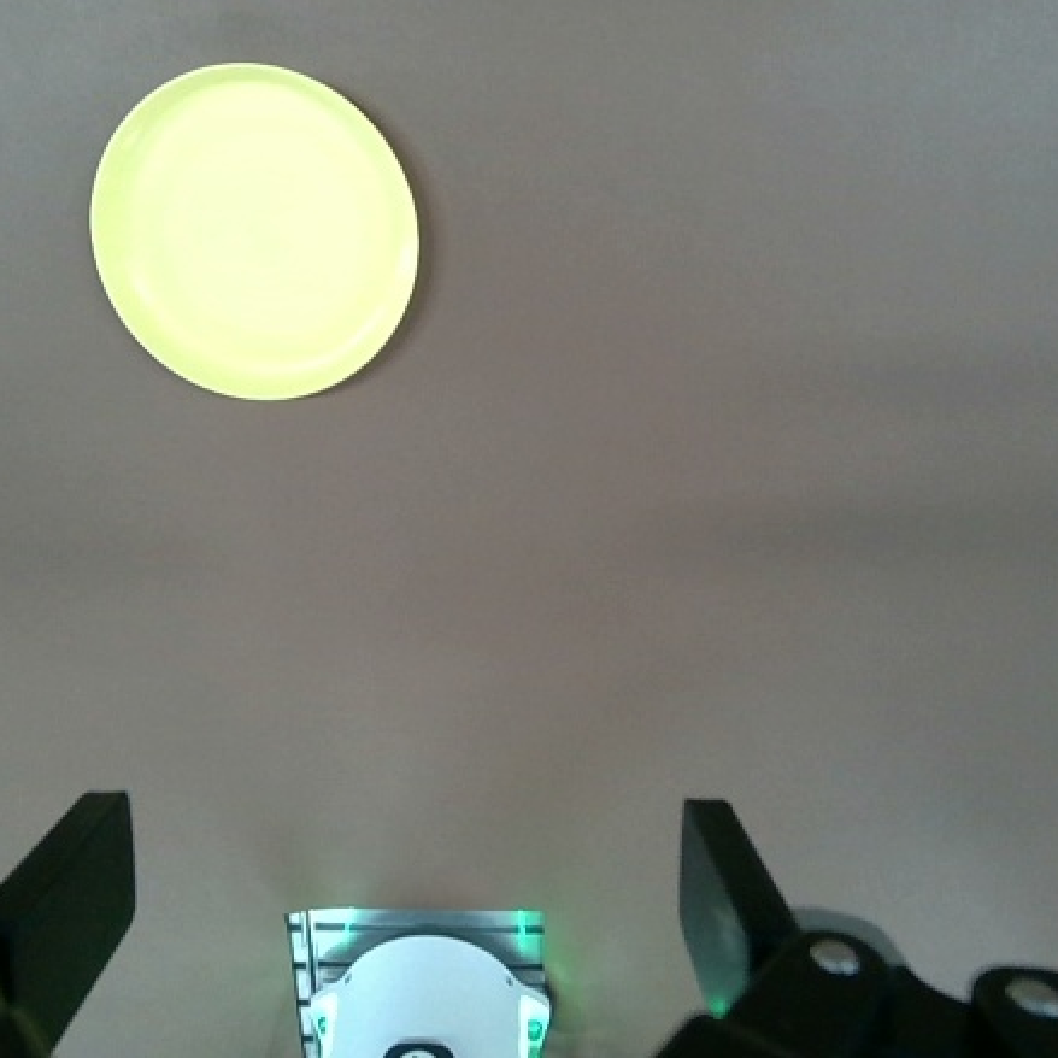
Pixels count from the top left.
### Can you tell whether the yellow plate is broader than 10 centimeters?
yep

